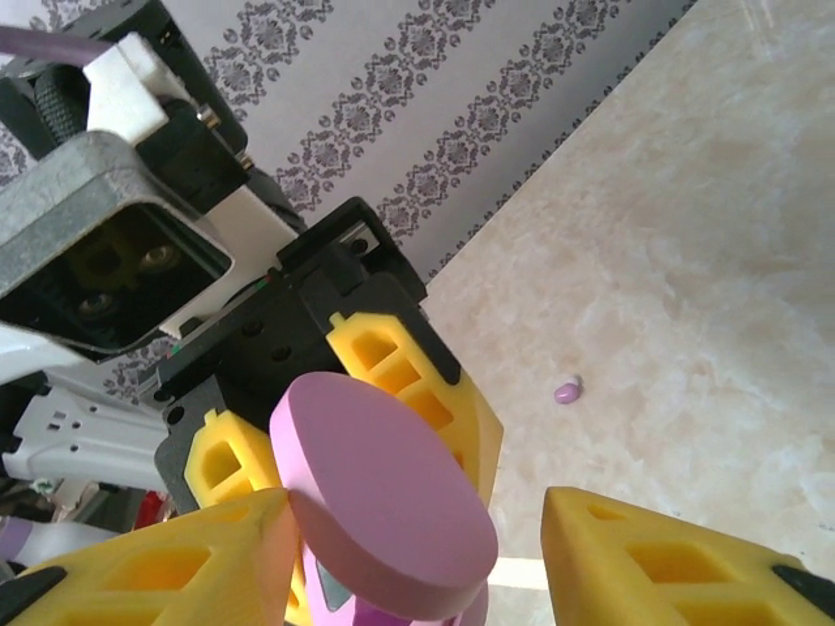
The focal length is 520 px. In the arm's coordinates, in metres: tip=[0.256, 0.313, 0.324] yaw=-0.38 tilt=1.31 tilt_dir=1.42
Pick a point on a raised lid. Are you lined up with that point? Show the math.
Raised lid: at (385, 502)
Where the gripper would land if it went straight down: (421, 512)
Error right in the picture ≈ -0.002 m
Error up in the picture ≈ -0.001 m
Picture right, in the arm's axes = (cos(yaw), sin(yaw)) = (cos(-0.38), sin(-0.38)) = (0.929, -0.371)
Picture up, in the arm's axes = (-sin(yaw), cos(yaw)) = (0.371, 0.929)
Move = error right × picture right + error up × picture up = -0.002 × (0.929, -0.371) + (-0.001) × (0.371, 0.929) = (-0.002, 0.000) m
Target = tip + move = (0.256, 0.313) + (-0.002, 0.000) = (0.254, 0.313) m
Length of the move = √((-0.002)² + 0.000²) = 0.002 m
Lined up (within 0.02 m)? 0.002 < 0.02, so yes
